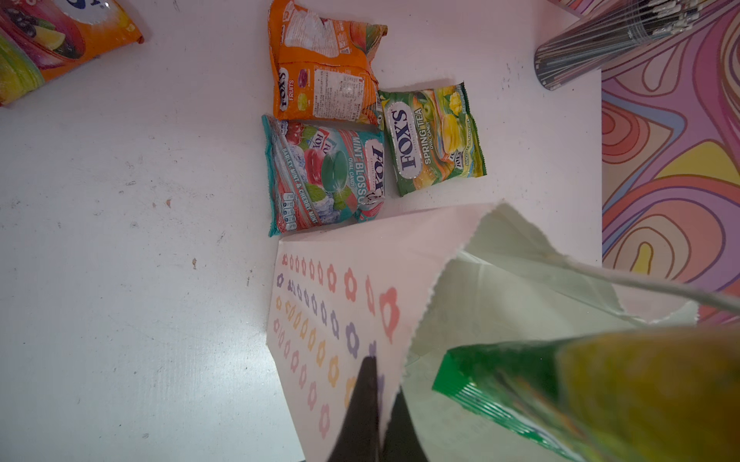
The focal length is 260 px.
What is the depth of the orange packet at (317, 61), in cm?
29.2
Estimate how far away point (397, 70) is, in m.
0.380
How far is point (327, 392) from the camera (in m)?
0.111
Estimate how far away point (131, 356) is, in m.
0.256
